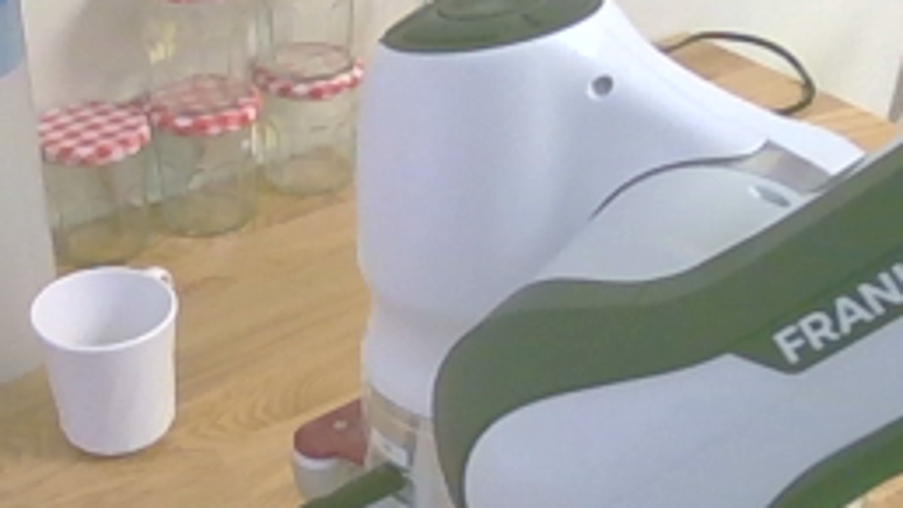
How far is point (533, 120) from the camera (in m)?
0.40
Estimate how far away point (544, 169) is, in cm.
40.8
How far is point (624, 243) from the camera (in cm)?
36.4
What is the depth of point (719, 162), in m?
0.39
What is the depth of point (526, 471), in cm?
34.0
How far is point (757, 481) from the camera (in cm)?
31.7
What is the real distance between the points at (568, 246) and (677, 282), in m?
0.10
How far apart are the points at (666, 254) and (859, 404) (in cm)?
6.8
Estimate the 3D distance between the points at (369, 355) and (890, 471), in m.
0.21
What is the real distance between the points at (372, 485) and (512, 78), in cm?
15.7
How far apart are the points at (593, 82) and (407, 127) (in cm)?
5.6
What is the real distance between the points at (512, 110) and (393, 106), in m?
0.04
